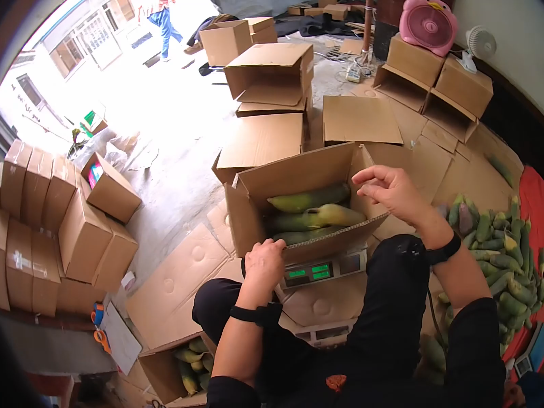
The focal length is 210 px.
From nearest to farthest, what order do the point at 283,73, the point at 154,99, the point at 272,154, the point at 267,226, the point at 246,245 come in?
1. the point at 246,245
2. the point at 267,226
3. the point at 272,154
4. the point at 283,73
5. the point at 154,99

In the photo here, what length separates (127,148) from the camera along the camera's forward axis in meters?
1.381

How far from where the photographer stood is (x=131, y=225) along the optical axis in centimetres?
111.3

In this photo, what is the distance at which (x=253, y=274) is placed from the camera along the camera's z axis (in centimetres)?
35.9

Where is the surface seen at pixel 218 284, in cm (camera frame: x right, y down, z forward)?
(-10.8, 15.7, 37.9)

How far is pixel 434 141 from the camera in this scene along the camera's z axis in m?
0.896

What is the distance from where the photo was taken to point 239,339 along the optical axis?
0.284 m

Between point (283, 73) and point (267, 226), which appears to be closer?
point (267, 226)

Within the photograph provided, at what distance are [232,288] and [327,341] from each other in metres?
0.337

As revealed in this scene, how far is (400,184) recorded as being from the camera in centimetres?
26.0

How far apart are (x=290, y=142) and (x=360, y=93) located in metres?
0.792

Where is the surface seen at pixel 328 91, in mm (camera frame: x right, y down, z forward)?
(355, -748, 1214)

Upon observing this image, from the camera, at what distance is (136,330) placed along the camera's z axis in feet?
2.696

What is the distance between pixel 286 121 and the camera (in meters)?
0.866

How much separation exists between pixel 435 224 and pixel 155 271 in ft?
3.766

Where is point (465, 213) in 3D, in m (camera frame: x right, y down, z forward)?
(0.833, 0.041, 0.617)

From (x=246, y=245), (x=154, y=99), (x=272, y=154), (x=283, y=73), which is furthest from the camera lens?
(x=154, y=99)

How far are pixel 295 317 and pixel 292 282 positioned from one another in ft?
0.459

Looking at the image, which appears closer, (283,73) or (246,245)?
(246,245)

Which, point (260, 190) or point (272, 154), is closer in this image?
point (260, 190)

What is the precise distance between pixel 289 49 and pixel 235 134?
560mm

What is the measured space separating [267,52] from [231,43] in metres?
0.671

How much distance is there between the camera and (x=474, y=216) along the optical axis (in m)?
0.634
